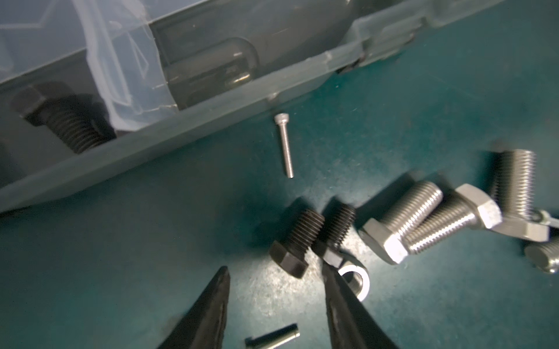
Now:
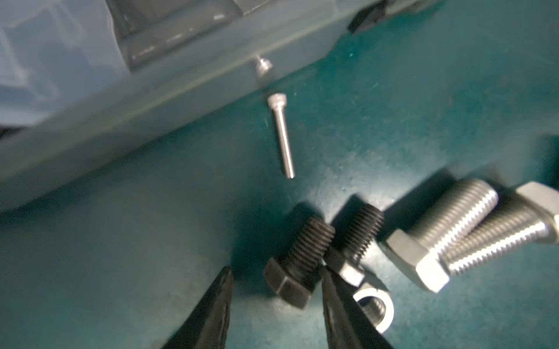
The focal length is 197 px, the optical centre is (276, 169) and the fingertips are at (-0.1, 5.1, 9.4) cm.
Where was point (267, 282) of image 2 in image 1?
[272, 258]
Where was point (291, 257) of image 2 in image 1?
[290, 239]
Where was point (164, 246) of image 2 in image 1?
[185, 231]
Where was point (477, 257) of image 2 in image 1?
[429, 239]
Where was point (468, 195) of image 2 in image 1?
[422, 192]
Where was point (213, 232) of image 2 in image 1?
[227, 220]
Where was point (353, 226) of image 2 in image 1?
[333, 221]
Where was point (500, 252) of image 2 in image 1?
[445, 236]
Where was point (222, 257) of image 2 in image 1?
[233, 241]
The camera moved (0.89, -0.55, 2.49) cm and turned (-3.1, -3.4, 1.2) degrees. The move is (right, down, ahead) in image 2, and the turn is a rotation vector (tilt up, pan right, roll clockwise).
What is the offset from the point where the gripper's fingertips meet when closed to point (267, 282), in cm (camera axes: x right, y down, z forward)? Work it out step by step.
Match in image 1: (272, 258)
Lens distortion: small
With the camera's turn undone = (272, 258) rotated by (3.1, 3.4, -1.2) degrees = (285, 245)
Parallax in y = 245 − 282 = -37 px
Pixels from centre = 245 − 169 = 76 px
Depth = (focal length × move down − pixels from centre × move ahead) ÷ parallax = (197 × (-0.55) − 76 × 2.49) ÷ (-37) = (-108.35 − 189.24) ÷ (-37) = -297.59 ÷ (-37) = 8.0 cm
Right of the camera ≈ -0.3 cm
Down from the camera ≈ 4.3 cm
From the fingertips = (right, down, depth) − fingertips = (-0.3, 4.3, 8.0) − (-0.1, 5.1, 9.4) = (-0.2, -0.8, -1.4) cm
Between the fingers? maybe
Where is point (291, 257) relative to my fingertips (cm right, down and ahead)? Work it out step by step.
Match in image 1: (290, 239)
Lens distortion: small
With the camera's turn undone = (290, 239) rotated by (3.1, 3.4, -1.2) degrees = (303, 227)
Parallax in y = 227 − 257 = -30 px
Pixels from centre = 227 − 169 = 58 px
Depth = (focal length × move down − pixels from centre × move ahead) ÷ parallax = (197 × (-0.55) − 58 × 2.49) ÷ (-30) = (-108.35 − 144.42) ÷ (-30) = -252.77 ÷ (-30) = 8.4 cm
Right of the camera ≈ 0.6 cm
Down from the camera ≈ 3.5 cm
From the fingertips = (right, down, depth) − fingertips = (0.6, 3.5, 8.4) − (-0.1, 5.1, 9.4) = (0.7, -1.6, -1.0) cm
Between the fingers? no
